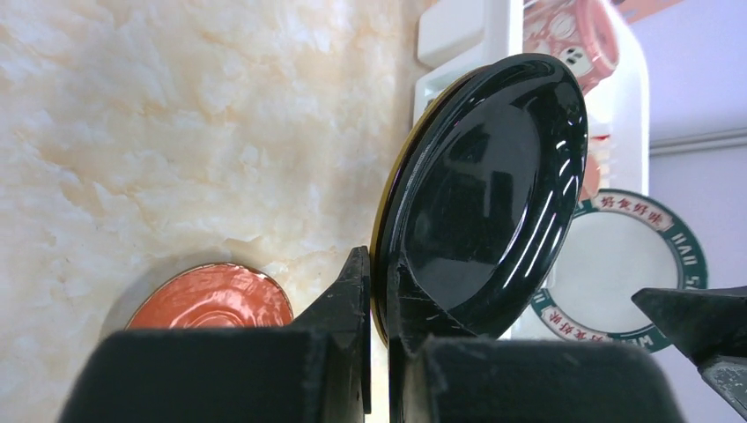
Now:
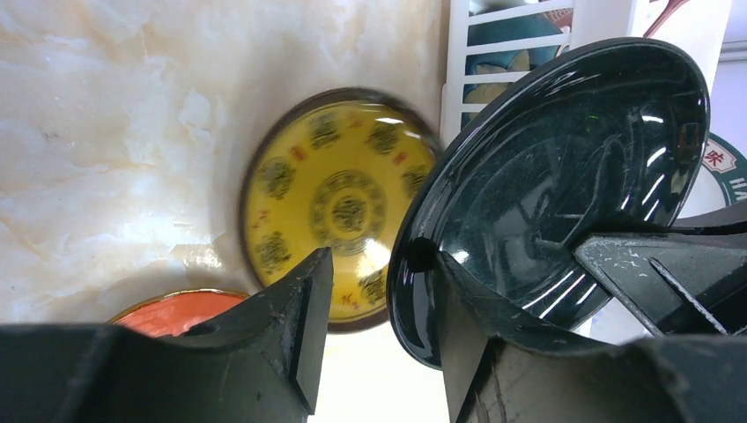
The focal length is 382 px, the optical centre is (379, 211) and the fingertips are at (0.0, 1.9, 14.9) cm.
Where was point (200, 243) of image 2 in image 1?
[242, 240]
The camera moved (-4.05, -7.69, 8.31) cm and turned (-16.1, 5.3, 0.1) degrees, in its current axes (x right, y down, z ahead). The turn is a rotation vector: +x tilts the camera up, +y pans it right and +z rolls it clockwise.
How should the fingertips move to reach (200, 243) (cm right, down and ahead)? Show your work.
Same point in image 1: (242, 240)
Lens distortion: small
Without the rotation = (242, 240) rotated by (16.1, -5.3, -0.1) degrees = (197, 131)
Disparity in y = 131 - 243 = -112 px
Pixels from centre = 131 - 211 = -80 px
Depth = (focal length × move down - pixels from centre × move ahead) / disparity = (382 × (-7.69) - (-80) × 8.31) / (-112) = (-2937.58 - (-664.8)) / (-112) = -2272.78 / (-112) = 20.3 cm
Right of the camera = (x - centre x) × depth / focal length = (200 - 379) × 20.3 / 382 = -9.5 cm
Down from the camera = (y - centre y) × depth / focal length = (243 - 211) × 20.3 / 382 = 1.7 cm
From the fingertips = (right, down, depth) - fingertips = (-9.5, 1.7, 20.3) - (0.0, 1.9, 14.9) = (-9.5, -0.2, 5.4) cm
Is that point where the fingertips would close? no
